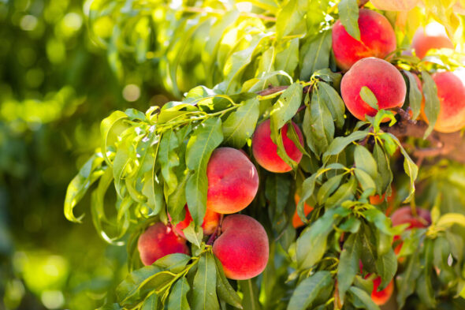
Physically, the green leaf at (199, 164) is about 11 centimetres in length.
The width across the ripe peach at (376, 84) works out to 7 centimetres.
To grasp the peach at (230, 181), the gripper must open about 7 centimetres.
